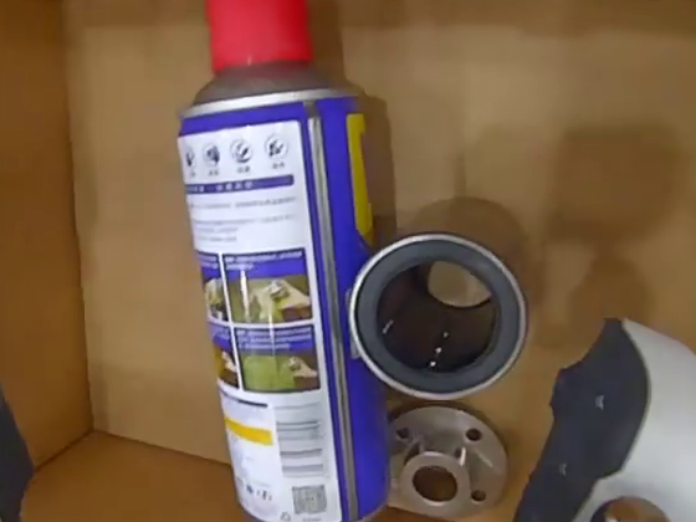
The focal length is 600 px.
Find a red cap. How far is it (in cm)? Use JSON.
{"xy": [254, 6], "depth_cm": 17.9}
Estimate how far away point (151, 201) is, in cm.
26.2
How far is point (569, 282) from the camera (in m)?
0.217
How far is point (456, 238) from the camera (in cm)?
16.2
